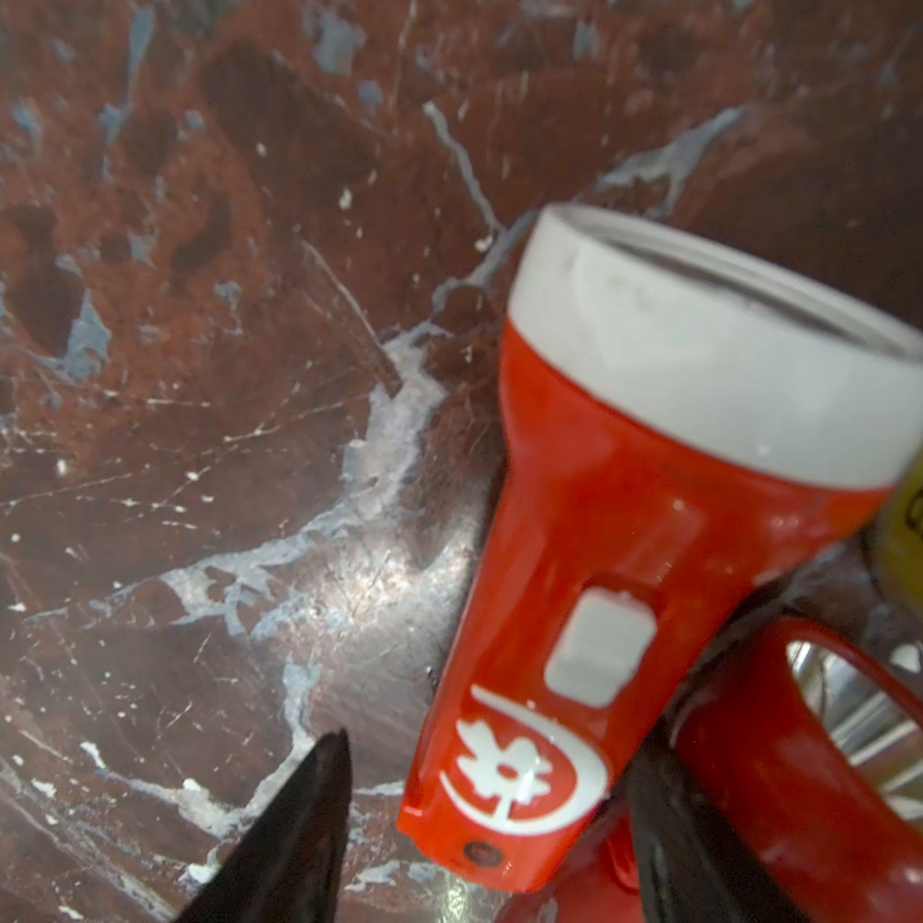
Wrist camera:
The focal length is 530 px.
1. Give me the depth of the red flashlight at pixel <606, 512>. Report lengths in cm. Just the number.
5.8
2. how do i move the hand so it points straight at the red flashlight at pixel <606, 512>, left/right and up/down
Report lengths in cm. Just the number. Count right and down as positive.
(+1.3, -5.7)
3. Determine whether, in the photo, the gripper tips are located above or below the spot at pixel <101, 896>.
above
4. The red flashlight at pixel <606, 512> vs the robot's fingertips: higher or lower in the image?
higher
